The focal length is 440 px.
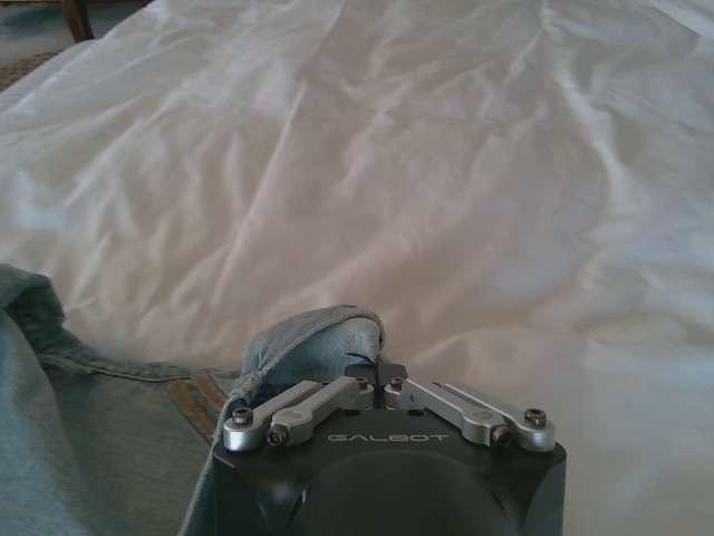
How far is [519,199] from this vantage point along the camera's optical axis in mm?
433

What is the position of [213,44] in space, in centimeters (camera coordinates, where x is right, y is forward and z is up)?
(-24.7, 77.2, 40.5)

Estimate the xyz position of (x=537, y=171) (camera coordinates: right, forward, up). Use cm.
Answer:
(19.7, 46.3, 10.6)

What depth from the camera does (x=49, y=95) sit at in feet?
2.12

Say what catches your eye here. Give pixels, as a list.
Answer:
- jacket (317, 341)

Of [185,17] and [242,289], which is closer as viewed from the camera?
[242,289]

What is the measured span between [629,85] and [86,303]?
0.70 m

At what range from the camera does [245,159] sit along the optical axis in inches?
19.74

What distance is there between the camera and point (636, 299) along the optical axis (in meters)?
0.36

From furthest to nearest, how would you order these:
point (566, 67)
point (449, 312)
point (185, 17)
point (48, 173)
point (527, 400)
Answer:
point (185, 17) → point (566, 67) → point (48, 173) → point (449, 312) → point (527, 400)

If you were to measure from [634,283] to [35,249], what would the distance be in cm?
56.3

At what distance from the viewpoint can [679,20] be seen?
73.9 centimetres

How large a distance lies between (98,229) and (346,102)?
13.55 inches

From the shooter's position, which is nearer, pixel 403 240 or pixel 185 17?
pixel 403 240

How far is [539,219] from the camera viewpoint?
1.368ft

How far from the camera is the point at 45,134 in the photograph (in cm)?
56.2

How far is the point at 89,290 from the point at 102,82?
0.44 meters

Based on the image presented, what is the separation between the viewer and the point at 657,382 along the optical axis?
0.30 metres
